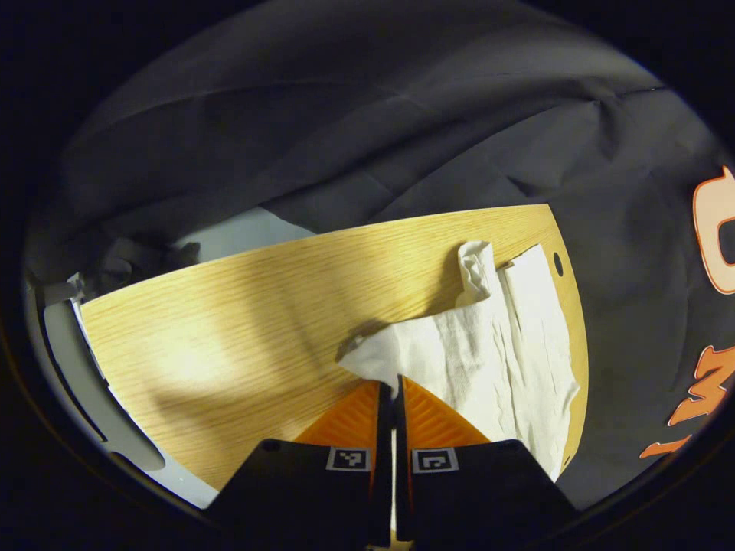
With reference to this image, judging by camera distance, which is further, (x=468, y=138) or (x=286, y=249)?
(x=468, y=138)

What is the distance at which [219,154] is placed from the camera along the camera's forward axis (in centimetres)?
35.3

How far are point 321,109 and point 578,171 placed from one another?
21.19 inches

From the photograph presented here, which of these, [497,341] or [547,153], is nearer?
[497,341]

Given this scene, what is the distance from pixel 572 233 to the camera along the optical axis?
44.5 cm

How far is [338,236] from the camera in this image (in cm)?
13.8

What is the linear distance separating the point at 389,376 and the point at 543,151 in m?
0.55

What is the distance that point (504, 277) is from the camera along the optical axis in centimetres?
22.3

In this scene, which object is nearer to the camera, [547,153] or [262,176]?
[547,153]

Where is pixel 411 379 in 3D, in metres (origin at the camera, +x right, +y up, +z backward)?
(0.025, -0.072, -0.134)

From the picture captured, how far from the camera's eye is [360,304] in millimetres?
138

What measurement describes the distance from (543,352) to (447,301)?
214 mm

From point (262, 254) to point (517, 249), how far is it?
0.29 meters

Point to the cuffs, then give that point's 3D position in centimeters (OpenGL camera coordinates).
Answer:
(515, 291), at (15.6, -1.8, -22.4)

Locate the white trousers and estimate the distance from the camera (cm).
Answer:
(485, 360), 16.2 cm

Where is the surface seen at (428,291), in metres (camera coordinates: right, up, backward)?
(0.043, -0.013, -0.168)

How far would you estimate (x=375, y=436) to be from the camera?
0.07m

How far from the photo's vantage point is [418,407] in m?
0.10

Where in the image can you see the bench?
(247, 321)

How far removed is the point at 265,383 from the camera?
10.0cm
